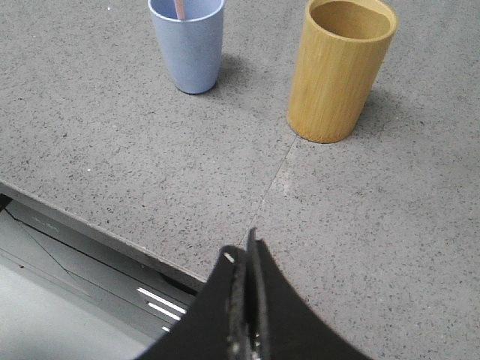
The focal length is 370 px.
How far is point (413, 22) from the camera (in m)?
0.555
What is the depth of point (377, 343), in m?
0.292
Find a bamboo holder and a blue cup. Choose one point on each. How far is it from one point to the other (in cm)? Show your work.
Bamboo holder: at (325, 103), depth ≈ 36.5 cm
Blue cup: at (190, 41), depth ≈ 38.0 cm
Gap across the image ≈ 15.0 cm
Depth gap = 38.0 − 36.5 = 1.5 cm
Distance = √(gap across the image² + depth gap²) = √(15.0² + 1.5²) = 15.1 cm
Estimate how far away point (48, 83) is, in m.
0.463
